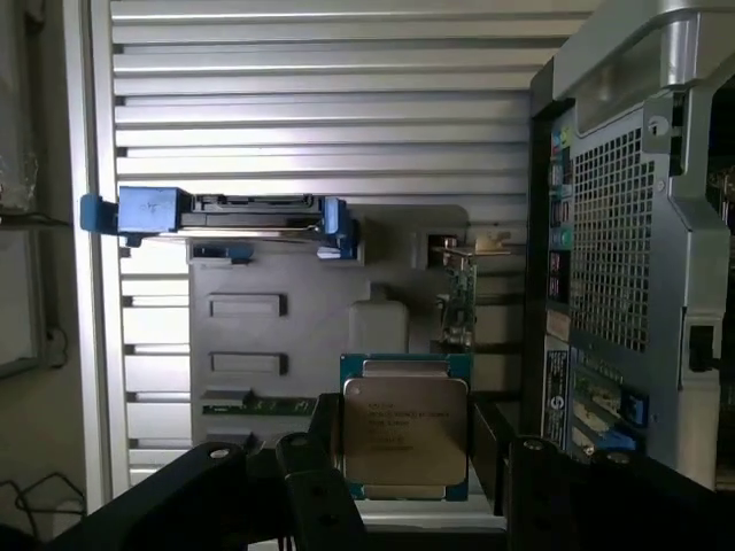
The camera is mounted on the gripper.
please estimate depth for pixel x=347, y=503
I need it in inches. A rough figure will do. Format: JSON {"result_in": 3}
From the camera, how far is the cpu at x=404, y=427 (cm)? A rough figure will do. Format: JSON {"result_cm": 14}
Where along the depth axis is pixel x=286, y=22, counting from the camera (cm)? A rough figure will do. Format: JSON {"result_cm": 35}
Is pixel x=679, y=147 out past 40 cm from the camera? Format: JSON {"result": false}
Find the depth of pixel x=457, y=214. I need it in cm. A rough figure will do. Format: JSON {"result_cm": 35}
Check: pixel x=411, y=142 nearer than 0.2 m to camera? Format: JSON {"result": false}
